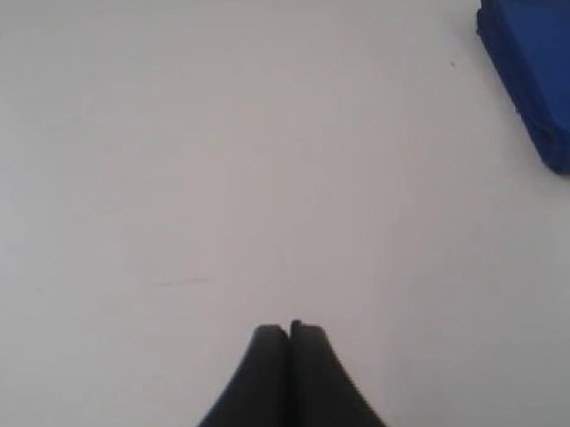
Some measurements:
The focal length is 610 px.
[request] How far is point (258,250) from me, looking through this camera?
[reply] Around 11.4 in.
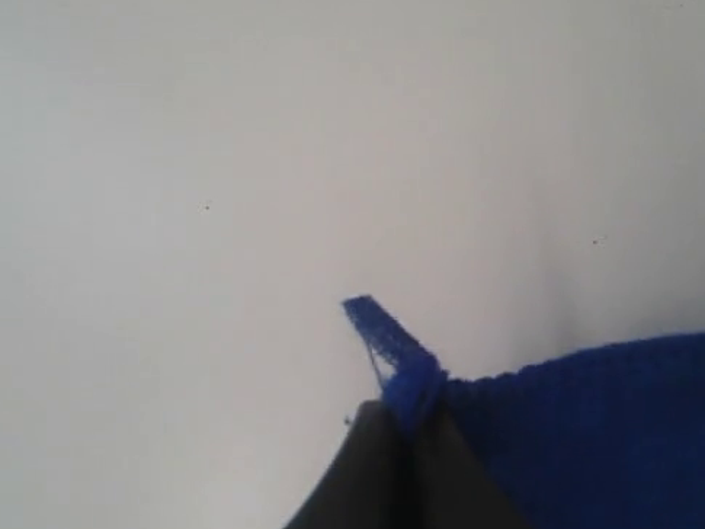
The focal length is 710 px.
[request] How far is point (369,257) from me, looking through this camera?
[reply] Around 9.1 in.
